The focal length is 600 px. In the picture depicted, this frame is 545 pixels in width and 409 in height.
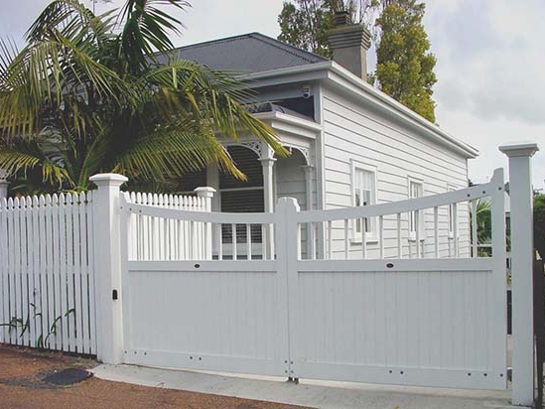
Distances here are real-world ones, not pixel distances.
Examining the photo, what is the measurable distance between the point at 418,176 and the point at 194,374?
11.2m

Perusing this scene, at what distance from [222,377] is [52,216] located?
2.63 meters

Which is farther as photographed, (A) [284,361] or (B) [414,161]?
(B) [414,161]

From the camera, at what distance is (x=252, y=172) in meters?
10.6

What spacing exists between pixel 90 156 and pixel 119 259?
5.25 ft

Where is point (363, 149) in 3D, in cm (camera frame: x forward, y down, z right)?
(1199, -111, 184)

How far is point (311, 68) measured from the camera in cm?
960

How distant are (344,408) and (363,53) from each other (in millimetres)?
10341

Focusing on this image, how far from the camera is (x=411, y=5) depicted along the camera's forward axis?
1098 inches

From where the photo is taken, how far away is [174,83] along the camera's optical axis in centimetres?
686

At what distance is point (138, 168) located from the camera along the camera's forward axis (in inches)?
277

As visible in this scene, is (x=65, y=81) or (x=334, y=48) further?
(x=334, y=48)

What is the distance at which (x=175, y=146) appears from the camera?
688 centimetres

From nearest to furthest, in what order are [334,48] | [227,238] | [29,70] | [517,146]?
[517,146]
[29,70]
[227,238]
[334,48]

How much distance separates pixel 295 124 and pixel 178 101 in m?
2.84

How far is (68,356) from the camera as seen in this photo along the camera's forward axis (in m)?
6.31

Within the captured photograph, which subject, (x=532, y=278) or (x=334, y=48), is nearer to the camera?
(x=532, y=278)

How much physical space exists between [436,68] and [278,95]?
1823cm

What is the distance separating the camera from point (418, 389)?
4.98m

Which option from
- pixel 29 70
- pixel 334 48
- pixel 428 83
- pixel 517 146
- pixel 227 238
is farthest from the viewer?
pixel 428 83

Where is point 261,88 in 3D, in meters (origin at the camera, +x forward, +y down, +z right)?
(10.42, -2.02, -0.19)

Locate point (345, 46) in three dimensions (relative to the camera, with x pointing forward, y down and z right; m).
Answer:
(13.36, -3.56, 1.65)

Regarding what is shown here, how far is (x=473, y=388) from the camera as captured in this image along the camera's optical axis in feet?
15.1
